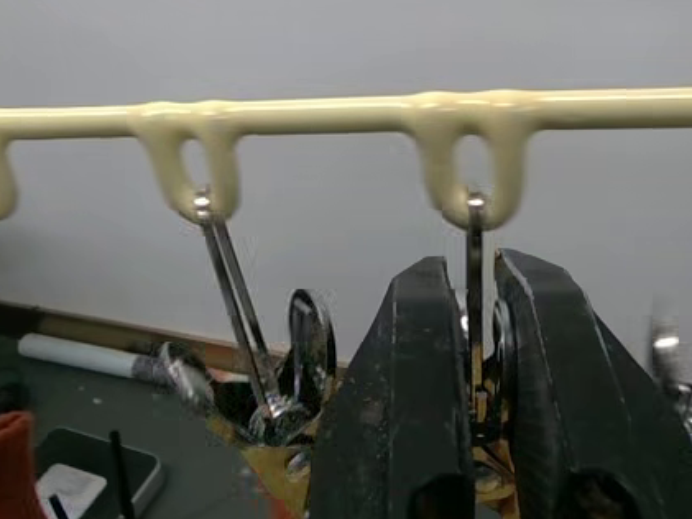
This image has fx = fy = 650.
Prompt: Roughly how far is the spot at pixel (585, 344) from the spot at pixel (510, 357) in the actual scene? I need it in centimeters.
Response: 1.2 cm

Prompt: Roughly how far is the spot at pixel (392, 337) from the spot at pixel (367, 391) in the actual scene? I need it in centimeters.
Response: 0.8 cm

Prompt: Roughly how far is the spot at pixel (530, 270) from the spot at pixel (523, 291) in the actual scene? I need it in centimeters.
Response: 0.7 cm

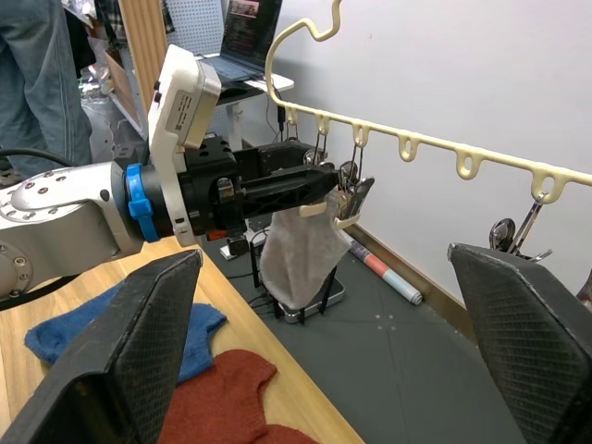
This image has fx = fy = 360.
Prompt: Roughly how far is the spot at pixel (79, 196) from the spot at pixel (255, 359) in the actual scene? I need it in centimeters.
Response: 23.2 cm

Prompt: Roughly how far is the spot at pixel (135, 354) from the spot at pixel (181, 203) in the actual scene? I need it in centimeters.
Response: 15.2 cm

Prompt: Roughly how far is the spot at pixel (66, 237) from the spot at pixel (151, 344) in the actual scene? I need it in centimeters.
Response: 16.3 cm

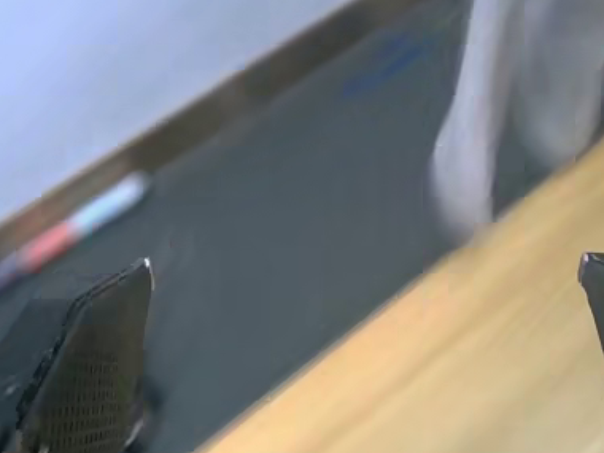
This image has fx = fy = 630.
Prompt: Roughly how far is the spot at pixel (394, 450) from the spot at pixel (396, 309) in the actual scene? I need it in centimeters.
Response: 6.3 cm

Prompt: Roughly how far is the spot at pixel (442, 404) from the spot at pixel (143, 302) in the actual scene? I need it in centimeters.
Response: 19.6 cm

Prompt: Roughly how far is the spot at pixel (466, 318) from the spot at pixel (112, 388) in the actual scene? I need it in centimeters.
Response: 22.1 cm

